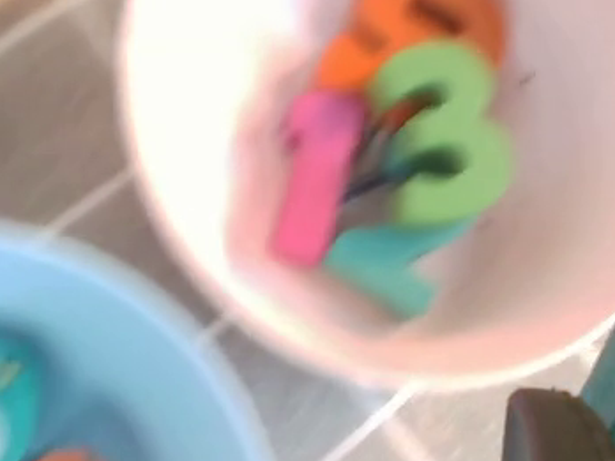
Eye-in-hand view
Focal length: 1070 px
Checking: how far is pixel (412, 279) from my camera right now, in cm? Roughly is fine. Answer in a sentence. Pixel (412, 279) sits 23 cm from the camera.
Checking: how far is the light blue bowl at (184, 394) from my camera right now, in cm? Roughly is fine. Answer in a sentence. The light blue bowl at (184, 394) sits 20 cm from the camera.
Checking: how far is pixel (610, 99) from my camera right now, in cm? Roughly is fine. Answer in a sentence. Pixel (610, 99) sits 23 cm from the camera.
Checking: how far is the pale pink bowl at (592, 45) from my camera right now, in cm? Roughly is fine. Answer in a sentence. The pale pink bowl at (592, 45) sits 23 cm from the camera.
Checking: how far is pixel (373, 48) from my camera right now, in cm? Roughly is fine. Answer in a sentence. Pixel (373, 48) sits 24 cm from the camera.
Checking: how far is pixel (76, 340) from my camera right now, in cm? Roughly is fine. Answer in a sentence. Pixel (76, 340) sits 21 cm from the camera.
